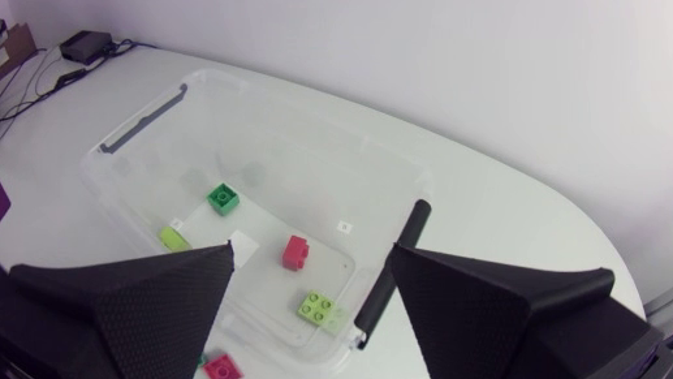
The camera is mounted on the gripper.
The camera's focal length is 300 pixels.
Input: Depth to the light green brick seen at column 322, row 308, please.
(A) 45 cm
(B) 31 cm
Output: B
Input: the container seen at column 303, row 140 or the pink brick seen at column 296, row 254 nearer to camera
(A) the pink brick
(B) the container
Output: B
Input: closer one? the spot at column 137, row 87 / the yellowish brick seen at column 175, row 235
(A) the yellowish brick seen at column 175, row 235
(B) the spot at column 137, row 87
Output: A
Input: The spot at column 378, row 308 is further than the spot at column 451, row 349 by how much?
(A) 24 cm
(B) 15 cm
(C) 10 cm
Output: C
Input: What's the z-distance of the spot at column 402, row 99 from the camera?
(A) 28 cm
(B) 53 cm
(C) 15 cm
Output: B
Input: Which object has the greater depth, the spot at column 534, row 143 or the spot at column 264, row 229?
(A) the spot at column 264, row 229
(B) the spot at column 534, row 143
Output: B
